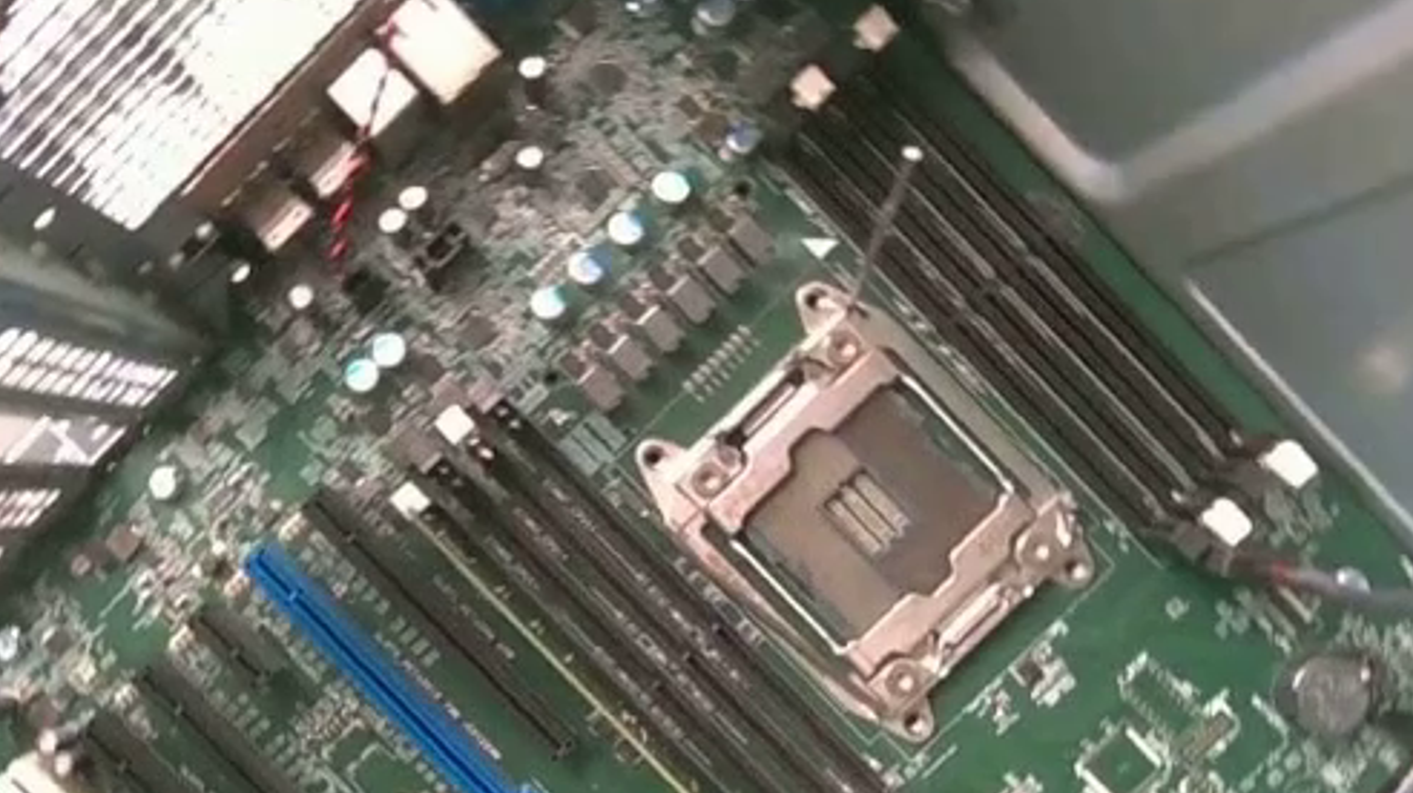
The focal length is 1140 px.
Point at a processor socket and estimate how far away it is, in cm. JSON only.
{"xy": [854, 501], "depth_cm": 28.4}
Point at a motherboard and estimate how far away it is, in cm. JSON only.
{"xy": [716, 464], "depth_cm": 28.0}
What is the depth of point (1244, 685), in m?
0.287
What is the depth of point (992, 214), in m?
0.282
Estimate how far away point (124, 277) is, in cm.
25.6
